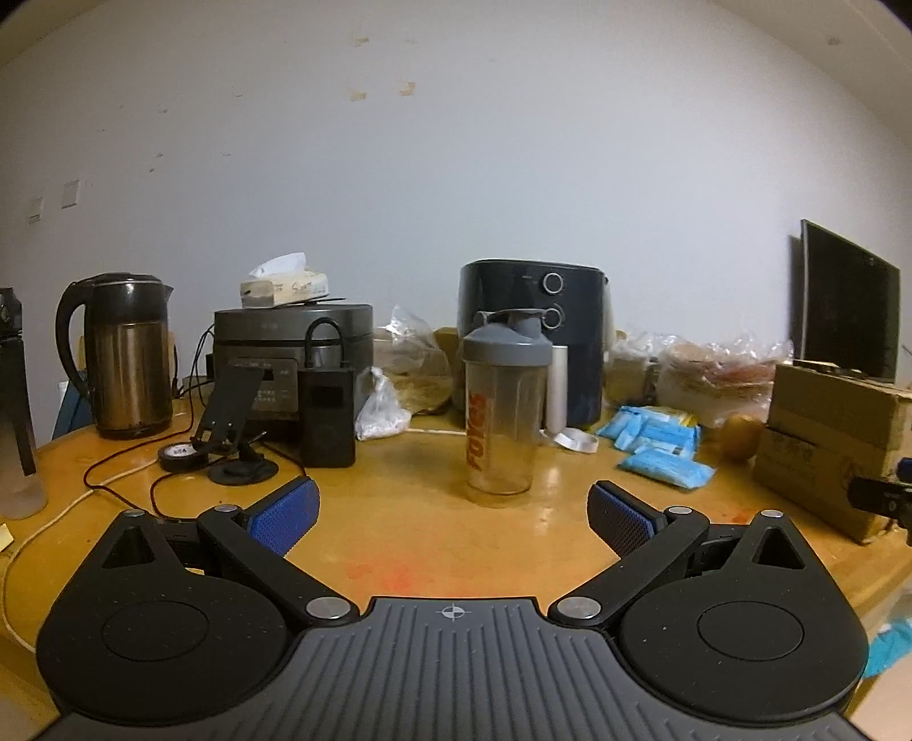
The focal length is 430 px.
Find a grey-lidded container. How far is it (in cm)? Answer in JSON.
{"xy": [508, 353], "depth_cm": 39.5}
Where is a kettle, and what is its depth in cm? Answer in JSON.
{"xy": [125, 387], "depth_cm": 53.5}
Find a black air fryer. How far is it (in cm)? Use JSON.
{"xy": [568, 292], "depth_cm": 65.9}
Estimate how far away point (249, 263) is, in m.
1.013
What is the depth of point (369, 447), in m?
0.615
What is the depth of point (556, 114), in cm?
100.5
